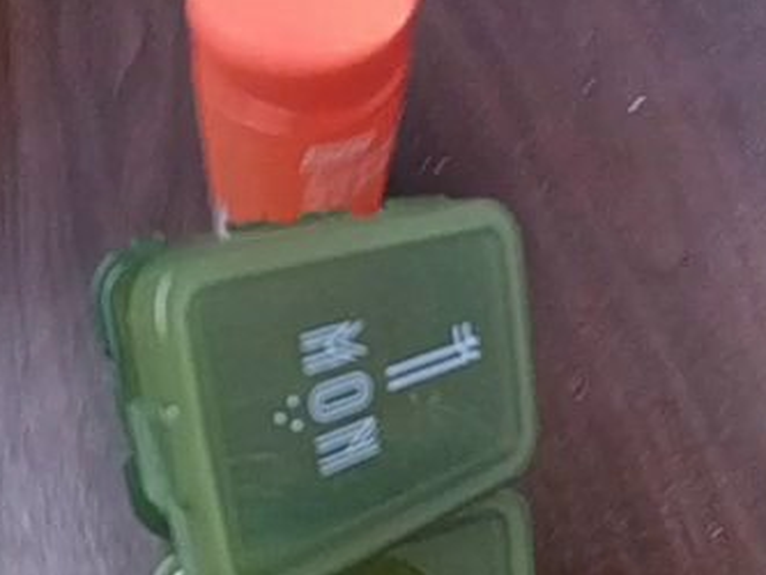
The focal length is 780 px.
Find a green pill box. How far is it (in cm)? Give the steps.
Location: (323, 373)
Endpoints: (299, 224), (355, 562)
Size in pixels = √((355 - 299)² + (562 - 224)²) = 343 px
True size ≈ 3.0 cm
Distance from the camera = focal length × true size / size in pixels = 780 × 3.0 / 343 = 6.8 cm
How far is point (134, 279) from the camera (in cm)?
6.2
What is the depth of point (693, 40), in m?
0.32
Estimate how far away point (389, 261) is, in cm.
6.6
